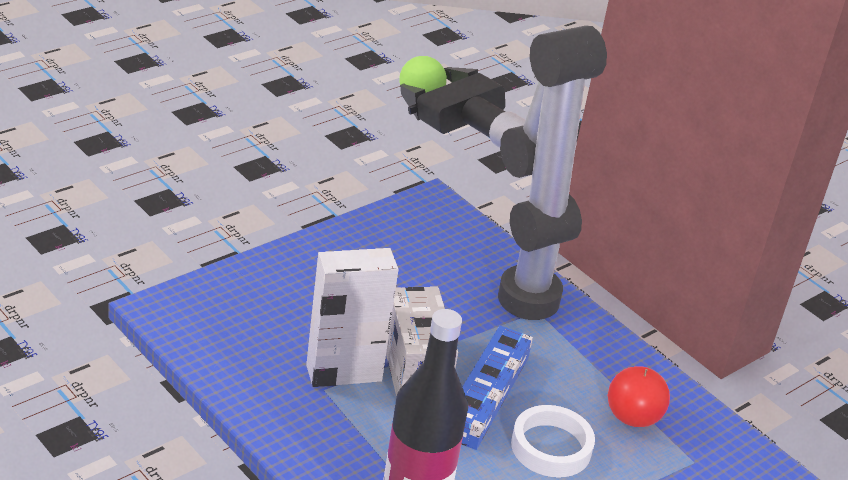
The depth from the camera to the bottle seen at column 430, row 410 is 1.57 m.
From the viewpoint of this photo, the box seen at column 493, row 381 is 1.86 m away.
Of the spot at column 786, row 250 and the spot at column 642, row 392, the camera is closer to the spot at column 642, row 392.
